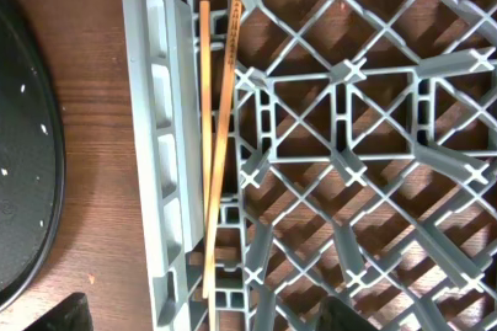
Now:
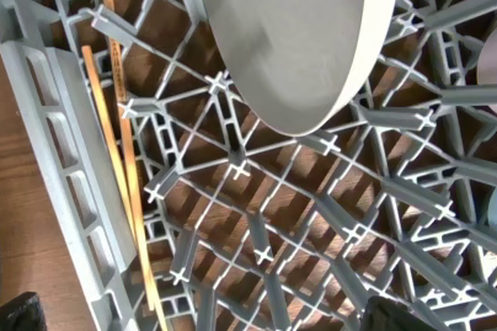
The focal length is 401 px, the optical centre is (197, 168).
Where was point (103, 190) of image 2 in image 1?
[188, 160]
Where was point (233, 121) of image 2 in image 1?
[346, 118]
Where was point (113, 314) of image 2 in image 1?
[169, 293]
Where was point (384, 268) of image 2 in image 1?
[477, 325]
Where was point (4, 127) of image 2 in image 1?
[97, 71]
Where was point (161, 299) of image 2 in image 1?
[216, 289]
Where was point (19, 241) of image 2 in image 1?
[85, 190]
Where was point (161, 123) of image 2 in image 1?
[265, 103]
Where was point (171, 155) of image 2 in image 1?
[267, 140]
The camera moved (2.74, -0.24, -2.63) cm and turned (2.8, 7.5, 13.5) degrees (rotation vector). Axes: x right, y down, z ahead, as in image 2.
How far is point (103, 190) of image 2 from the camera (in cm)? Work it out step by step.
In image 1: (188, 160)
Lens distortion: small
Without the rotation = (188, 160) rotated by (-2.8, -7.5, -13.5) degrees = (136, 188)
Parallax in x = 136 - 103 = 33 px
Pixels from centre = 136 - 197 = -61 px
Depth = (focal length * move right - pixels from centre * move ahead) / parallax = (401 * 2.74 - (-61) * (-2.63)) / 33 = (1098.74 - 160.43) / 33 = 938.31 / 33 = 28.4 cm
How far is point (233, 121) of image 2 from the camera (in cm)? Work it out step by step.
In image 1: (346, 118)
Lens distortion: small
Without the rotation = (346, 118) rotated by (-2.8, -7.5, -13.5) degrees = (276, 113)
Parallax in x = 276 - 233 = 43 px
Pixels from centre = 276 - 197 = 79 px
Depth = (focal length * move right - pixels from centre * move ahead) / parallax = (401 * 2.74 - 79 * (-2.63)) / 43 = (1098.74 - (-207.77)) / 43 = 1306.51 / 43 = 30.4 cm
